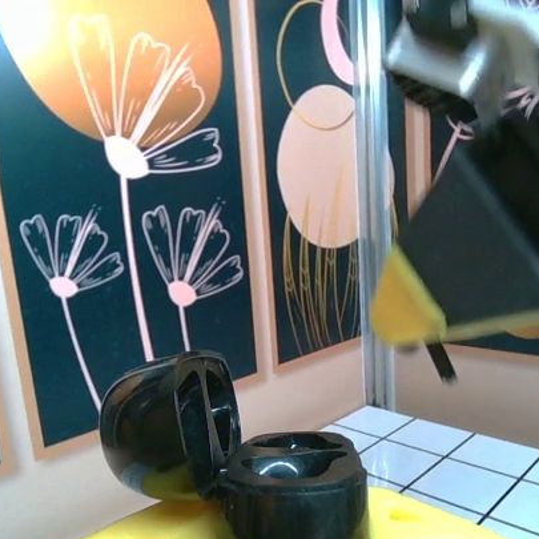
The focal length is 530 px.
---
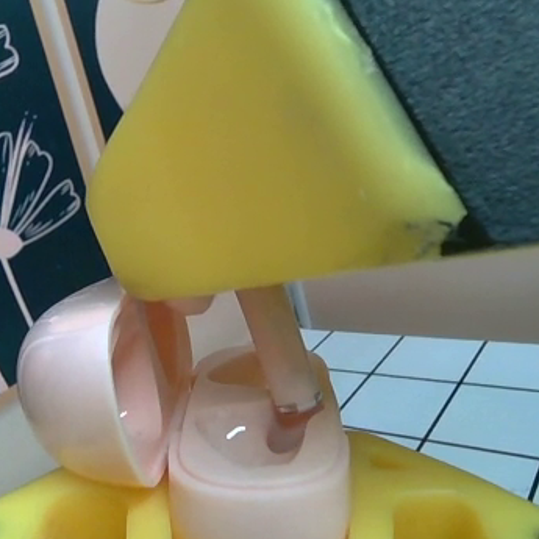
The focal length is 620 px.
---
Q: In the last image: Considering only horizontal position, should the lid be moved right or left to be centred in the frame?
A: right
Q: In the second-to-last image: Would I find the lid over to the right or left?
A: left
